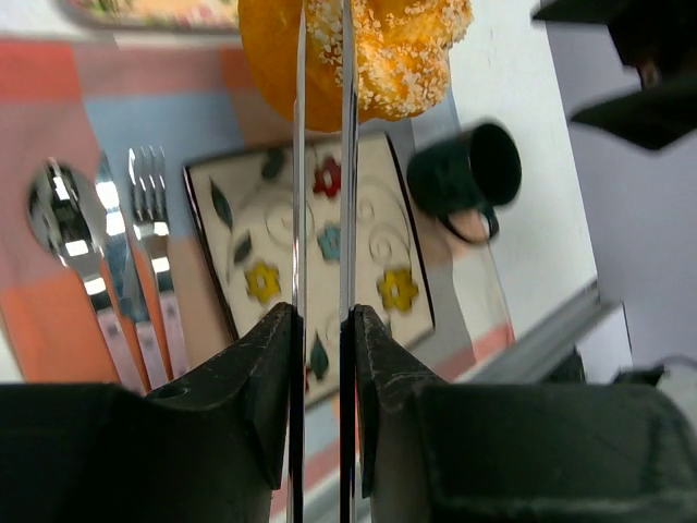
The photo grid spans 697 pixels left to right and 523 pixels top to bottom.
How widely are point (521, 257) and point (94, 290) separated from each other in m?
0.52

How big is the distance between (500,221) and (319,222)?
294mm

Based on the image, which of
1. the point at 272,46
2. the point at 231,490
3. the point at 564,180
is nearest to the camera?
the point at 231,490

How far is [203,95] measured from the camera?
0.33 m

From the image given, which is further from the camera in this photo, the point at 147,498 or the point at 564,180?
the point at 564,180

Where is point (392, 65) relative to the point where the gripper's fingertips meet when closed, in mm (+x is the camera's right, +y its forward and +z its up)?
(33, 72, 120)

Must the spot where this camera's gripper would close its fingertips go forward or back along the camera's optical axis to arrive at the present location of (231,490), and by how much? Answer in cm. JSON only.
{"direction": "back", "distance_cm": 8.1}

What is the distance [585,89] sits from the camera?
0.69m

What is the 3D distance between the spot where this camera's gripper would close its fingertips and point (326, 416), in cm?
25.8

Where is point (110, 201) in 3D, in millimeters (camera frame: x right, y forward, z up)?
(-153, 283, 43)

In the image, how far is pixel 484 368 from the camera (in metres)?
0.53

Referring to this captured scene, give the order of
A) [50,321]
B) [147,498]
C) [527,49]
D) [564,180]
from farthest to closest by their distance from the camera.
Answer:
1. [564,180]
2. [527,49]
3. [50,321]
4. [147,498]

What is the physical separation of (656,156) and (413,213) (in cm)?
46.5

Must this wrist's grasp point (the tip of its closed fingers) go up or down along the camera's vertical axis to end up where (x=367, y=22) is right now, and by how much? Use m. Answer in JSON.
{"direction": "up", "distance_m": 0.137}

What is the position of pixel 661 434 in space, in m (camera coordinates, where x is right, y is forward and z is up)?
(0.023, 0.031, -0.012)

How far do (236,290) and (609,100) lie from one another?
0.28m

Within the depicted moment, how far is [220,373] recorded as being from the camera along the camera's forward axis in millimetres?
86

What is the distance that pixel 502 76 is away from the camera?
59.0cm

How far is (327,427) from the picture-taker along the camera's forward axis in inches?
14.90

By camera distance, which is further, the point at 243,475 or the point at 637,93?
the point at 637,93

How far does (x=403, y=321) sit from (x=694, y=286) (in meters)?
0.56

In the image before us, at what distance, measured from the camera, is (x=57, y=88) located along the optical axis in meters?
0.27

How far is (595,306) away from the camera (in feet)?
2.44

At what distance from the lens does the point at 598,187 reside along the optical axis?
0.72m

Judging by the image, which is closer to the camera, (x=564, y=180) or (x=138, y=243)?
(x=138, y=243)

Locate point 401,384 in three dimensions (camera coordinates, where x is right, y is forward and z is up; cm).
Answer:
(1.1, 7.9, -2.2)

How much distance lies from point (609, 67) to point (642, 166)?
0.16 meters
